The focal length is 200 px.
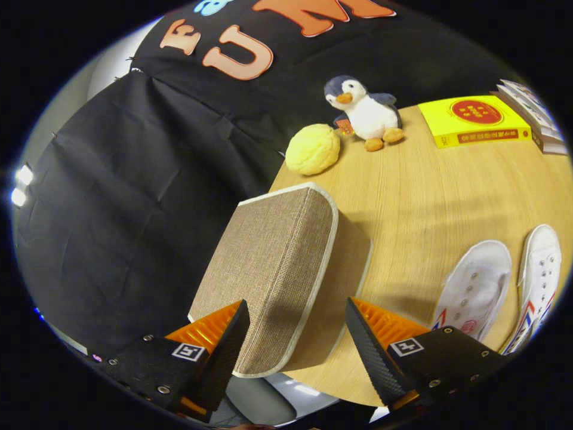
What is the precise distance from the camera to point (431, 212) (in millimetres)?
253

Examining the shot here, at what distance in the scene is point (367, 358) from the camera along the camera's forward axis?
0.236ft

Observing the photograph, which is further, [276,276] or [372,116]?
[372,116]

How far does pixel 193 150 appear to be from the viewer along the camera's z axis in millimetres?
909

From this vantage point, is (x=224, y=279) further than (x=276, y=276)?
Yes

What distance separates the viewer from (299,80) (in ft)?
1.91

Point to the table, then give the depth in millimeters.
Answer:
(418,197), 284 millimeters

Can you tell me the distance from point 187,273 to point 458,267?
3.349ft

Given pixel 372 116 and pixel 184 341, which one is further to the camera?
pixel 372 116

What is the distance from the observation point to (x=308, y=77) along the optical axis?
54.8cm

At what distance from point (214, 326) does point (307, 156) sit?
1.532 feet

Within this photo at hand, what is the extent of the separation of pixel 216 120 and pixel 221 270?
3.144 feet

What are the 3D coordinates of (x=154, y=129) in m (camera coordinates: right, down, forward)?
(-0.698, -0.521, 0.762)

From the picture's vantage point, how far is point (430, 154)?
11.85 inches

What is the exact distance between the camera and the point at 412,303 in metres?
0.20

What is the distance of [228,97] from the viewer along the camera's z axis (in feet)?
2.56

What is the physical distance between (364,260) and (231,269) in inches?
8.06

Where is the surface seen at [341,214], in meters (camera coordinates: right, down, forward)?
(0.073, -0.002, 0.256)
